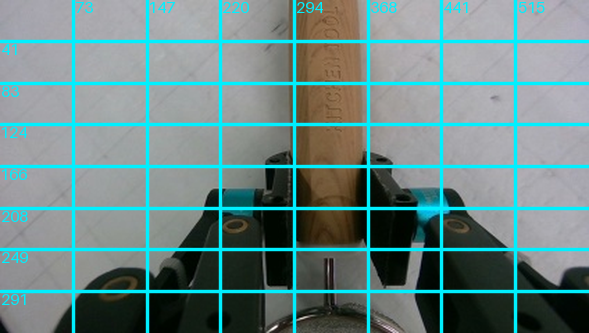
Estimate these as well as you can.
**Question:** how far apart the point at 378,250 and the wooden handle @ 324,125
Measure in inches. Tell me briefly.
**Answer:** Straight line: 1.4 inches.

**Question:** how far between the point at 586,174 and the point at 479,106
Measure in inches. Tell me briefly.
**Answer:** They're about 1.6 inches apart.

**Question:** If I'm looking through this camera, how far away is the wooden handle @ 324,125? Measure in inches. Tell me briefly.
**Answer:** 3.3 inches from the camera.

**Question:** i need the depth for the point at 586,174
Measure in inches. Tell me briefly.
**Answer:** 4.1 inches.

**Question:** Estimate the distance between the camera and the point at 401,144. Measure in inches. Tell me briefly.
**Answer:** The depth is 4.4 inches.

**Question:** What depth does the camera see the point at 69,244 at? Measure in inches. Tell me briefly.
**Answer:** Roughly 4.8 inches from the viewpoint.

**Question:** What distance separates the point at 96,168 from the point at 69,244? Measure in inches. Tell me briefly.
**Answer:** It's about 1.3 inches.

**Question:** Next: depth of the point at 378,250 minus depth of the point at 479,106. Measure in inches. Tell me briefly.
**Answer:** Something like -1.3 inches.

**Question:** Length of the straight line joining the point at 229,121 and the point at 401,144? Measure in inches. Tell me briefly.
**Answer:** It's about 2.6 inches.

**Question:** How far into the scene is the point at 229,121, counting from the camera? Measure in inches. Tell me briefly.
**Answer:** Close to 4.7 inches.

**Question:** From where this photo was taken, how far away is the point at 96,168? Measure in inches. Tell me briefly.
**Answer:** About 4.8 inches.

